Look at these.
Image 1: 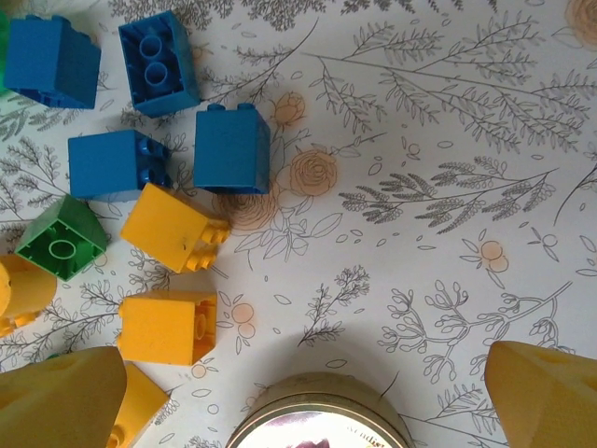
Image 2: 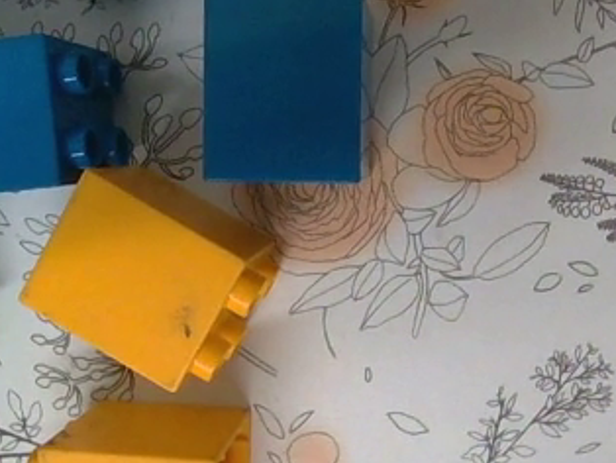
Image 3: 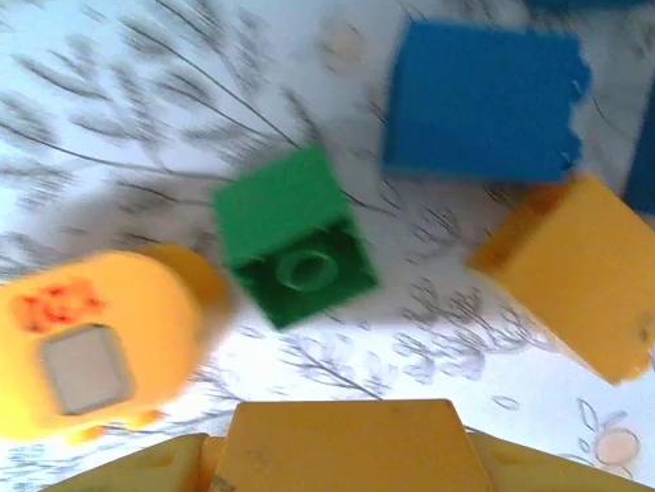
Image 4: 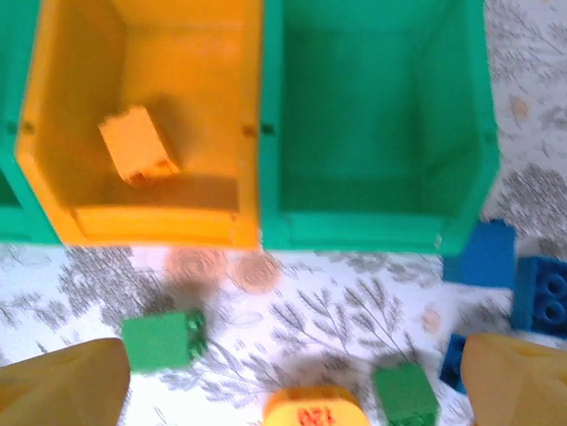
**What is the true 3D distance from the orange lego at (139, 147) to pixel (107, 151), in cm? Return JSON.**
{"answer_cm": 4.0}

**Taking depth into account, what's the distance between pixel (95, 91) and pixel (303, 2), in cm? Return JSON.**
{"answer_cm": 14.7}

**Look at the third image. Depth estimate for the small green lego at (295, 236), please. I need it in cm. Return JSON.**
{"answer_cm": 11.5}

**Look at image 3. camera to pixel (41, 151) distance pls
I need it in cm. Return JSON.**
{"answer_cm": 14.7}

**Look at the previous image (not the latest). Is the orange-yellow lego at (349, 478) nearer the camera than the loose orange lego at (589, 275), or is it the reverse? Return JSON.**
{"answer": "orange-yellow lego"}

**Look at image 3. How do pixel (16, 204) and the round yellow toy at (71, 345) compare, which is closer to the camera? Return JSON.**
{"answer": "round yellow toy at (71, 345)"}

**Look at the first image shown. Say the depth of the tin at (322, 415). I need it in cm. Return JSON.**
{"answer_cm": 15.8}

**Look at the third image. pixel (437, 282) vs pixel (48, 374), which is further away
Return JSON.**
{"answer": "pixel (437, 282)"}

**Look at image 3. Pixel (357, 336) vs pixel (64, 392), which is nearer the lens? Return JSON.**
{"answer": "pixel (64, 392)"}

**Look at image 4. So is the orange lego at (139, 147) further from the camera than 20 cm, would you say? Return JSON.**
{"answer": true}

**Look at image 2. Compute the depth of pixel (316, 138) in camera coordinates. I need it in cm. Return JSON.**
{"answer_cm": 15.0}

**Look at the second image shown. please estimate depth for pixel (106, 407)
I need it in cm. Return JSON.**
{"answer_cm": 19.3}

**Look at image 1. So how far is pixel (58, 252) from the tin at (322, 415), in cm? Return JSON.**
{"answer_cm": 16.7}

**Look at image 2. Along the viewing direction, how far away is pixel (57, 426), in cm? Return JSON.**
{"answer_cm": 20.0}

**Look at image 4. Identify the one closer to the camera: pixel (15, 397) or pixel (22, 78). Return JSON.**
{"answer": "pixel (15, 397)"}

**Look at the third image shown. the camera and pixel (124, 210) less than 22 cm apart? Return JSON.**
{"answer": true}

